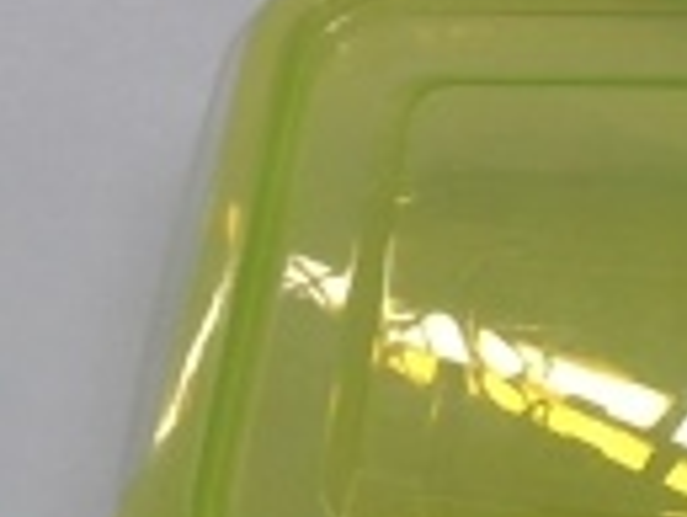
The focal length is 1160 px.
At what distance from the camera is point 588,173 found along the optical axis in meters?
0.210

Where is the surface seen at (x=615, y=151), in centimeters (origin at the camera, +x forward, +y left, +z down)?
(21.1, -4.8, -1.9)

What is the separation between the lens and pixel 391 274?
0.209m

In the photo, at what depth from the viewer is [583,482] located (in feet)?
0.614

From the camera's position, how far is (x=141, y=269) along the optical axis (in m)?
0.220

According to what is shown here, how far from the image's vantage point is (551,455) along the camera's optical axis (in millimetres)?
190

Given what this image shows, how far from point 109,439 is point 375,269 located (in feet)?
0.184

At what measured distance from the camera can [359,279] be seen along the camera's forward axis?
209 mm

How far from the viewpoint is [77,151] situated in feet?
0.770

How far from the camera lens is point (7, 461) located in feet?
0.674

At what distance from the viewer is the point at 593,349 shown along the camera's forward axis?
197 millimetres

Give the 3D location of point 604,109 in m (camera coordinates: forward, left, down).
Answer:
(0.215, -0.047, -0.028)

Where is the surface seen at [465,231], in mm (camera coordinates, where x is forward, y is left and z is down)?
(210, -21, -5)
